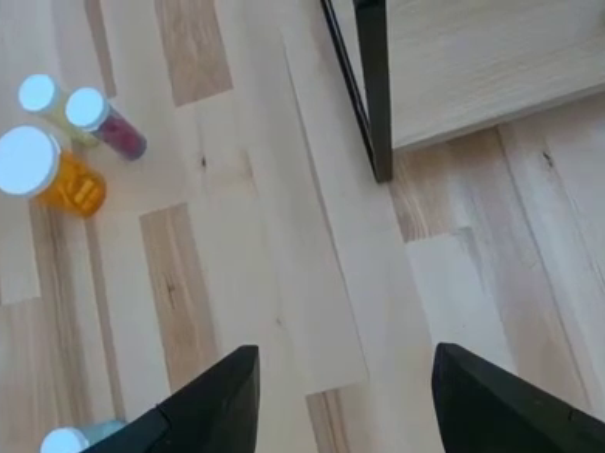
Prompt: Does the white cap seen at (25, 155) appear somewhere other than right of the photo's centre?
Response: yes

Prompt: For someone facing the lens head-on, which arm, right or left, could reach the yellow bottle seen at (42, 98) without crossing their body?
Response: right

Prompt: From the camera's perspective, should a hand pushing the white cap seen at (25, 155) sideways toward the gripper start on its right or left side?
Response: left

